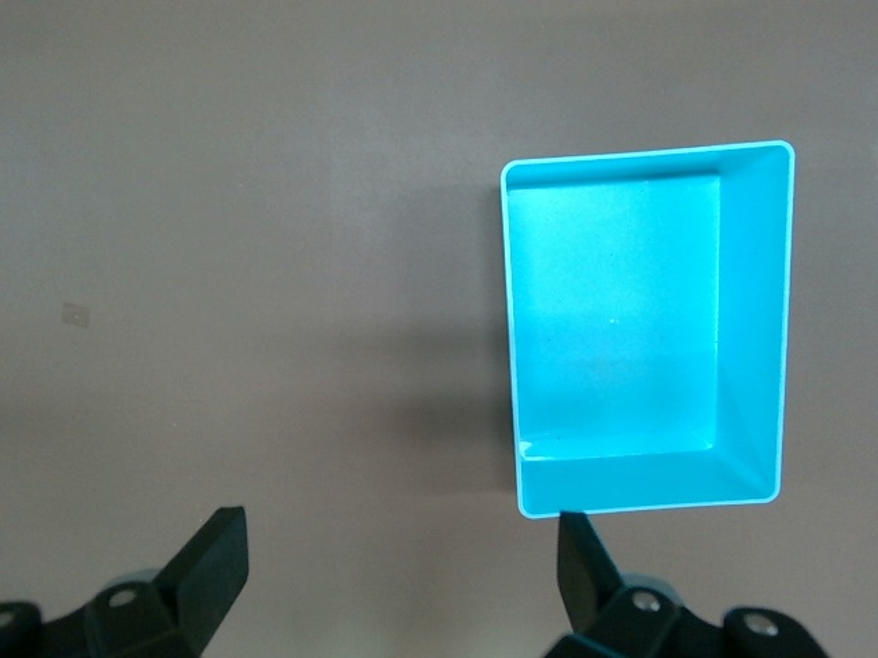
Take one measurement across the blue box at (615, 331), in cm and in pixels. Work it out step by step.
Physical size ≈ 25.1 cm
Opposite edges: (510, 337), (787, 322)
Apparent size = √((787 - 510)² + (337 - 322)²) = 277 px
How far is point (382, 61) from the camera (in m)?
0.51
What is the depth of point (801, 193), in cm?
53.1
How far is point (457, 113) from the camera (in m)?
0.52
